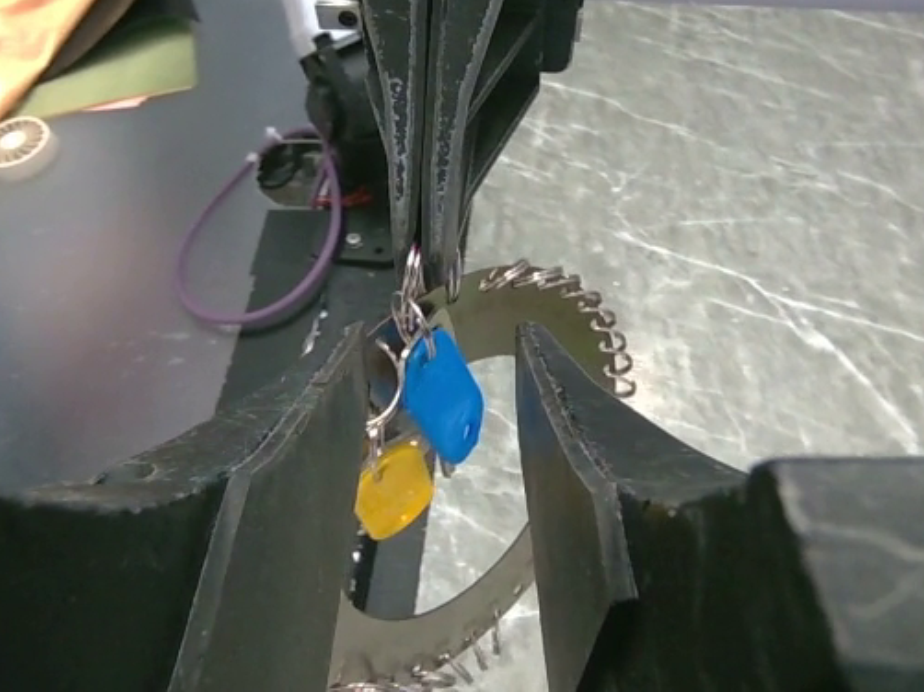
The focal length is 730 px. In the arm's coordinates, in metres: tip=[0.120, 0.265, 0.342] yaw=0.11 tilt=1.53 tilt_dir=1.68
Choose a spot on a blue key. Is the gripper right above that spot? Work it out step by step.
Blue key: pixel (440, 389)
Spot straight below the gripper: (447, 405)
Offset right in the picture ≈ -0.002 m
Offset up in the picture ≈ 0.003 m
Picture right, in the arm's axes = (cos(yaw), sin(yaw)) = (cos(0.11), sin(0.11)) = (0.994, 0.110)
Picture up, in the arm's axes = (-sin(yaw), cos(yaw)) = (-0.110, 0.994)
Move = offset right × picture right + offset up × picture up = -0.002 × (0.994, 0.110) + 0.003 × (-0.110, 0.994) = (-0.002, 0.003) m
Target = tip + move = (0.120, 0.265) + (-0.002, 0.003) = (0.118, 0.268) m
Length of the move = √((-0.002)² + 0.003²) = 0.004 m
Lined up (within 0.02 m)? 0.004 < 0.02, so yes
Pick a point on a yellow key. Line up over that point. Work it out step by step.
Yellow key: pixel (396, 488)
Spot straight below the gripper: (447, 405)
Offset right in the picture ≈ -0.015 m
Offset up in the picture ≈ -0.013 m
Picture right, in the arm's axes = (cos(yaw), sin(yaw)) = (cos(0.11), sin(0.11)) = (0.994, 0.110)
Picture up, in the arm's axes = (-sin(yaw), cos(yaw)) = (-0.110, 0.994)
Move = offset right × picture right + offset up × picture up = -0.015 × (0.994, 0.110) + (-0.013) × (-0.110, 0.994) = (-0.013, -0.015) m
Target = tip + move = (0.120, 0.265) + (-0.013, -0.015) = (0.107, 0.250) m
Length of the move = √((-0.013)² + (-0.015)²) = 0.01985 m
Lined up to begin with (within 0.02 m)? 0.01985 < 0.02, so yes
